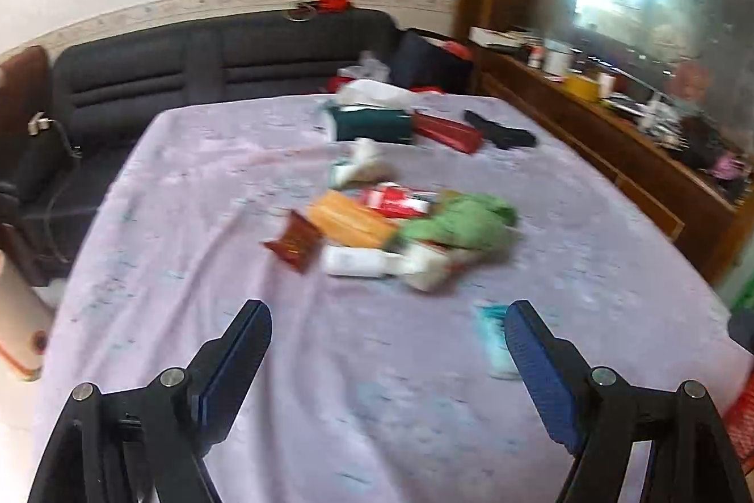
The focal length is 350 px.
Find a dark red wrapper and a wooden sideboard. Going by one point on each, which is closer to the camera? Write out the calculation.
Dark red wrapper: pixel (294, 240), depth ≈ 37.1 cm
Wooden sideboard: pixel (618, 150), depth ≈ 75.2 cm
Comparison: 37.1 < 75.2
Answer: dark red wrapper
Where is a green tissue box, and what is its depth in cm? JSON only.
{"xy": [374, 122], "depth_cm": 58.8}
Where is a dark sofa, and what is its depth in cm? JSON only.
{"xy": [209, 65], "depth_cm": 131.5}
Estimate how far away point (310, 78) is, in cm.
148.4
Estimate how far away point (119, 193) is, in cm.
42.5
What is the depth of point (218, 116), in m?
0.671
